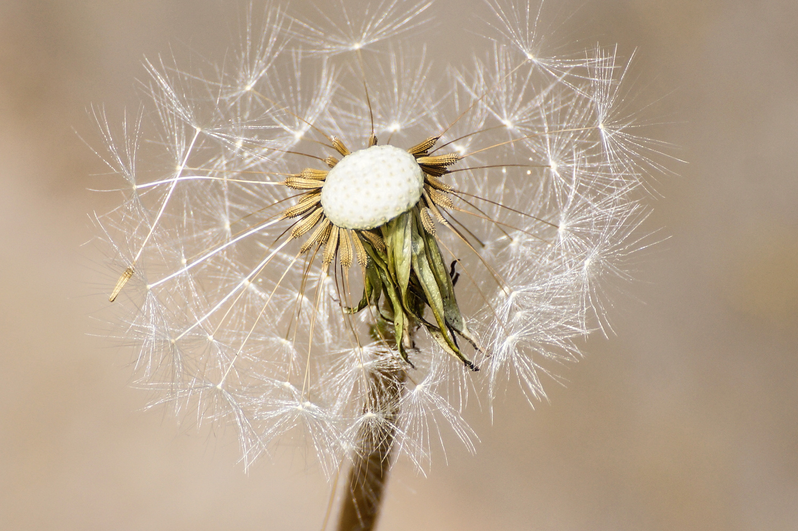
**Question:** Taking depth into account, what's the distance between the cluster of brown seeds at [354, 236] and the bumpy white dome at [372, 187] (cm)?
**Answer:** 0.5

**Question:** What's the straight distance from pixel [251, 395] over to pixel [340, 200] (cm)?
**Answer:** 3.0

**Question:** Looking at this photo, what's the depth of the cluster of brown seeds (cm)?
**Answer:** 5.5

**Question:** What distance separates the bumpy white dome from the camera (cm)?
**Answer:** 5.2

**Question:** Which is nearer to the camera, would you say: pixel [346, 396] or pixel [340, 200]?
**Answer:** pixel [340, 200]

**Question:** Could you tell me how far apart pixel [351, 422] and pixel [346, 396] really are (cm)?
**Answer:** 0.3

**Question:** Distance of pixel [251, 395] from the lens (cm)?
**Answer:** 7.3

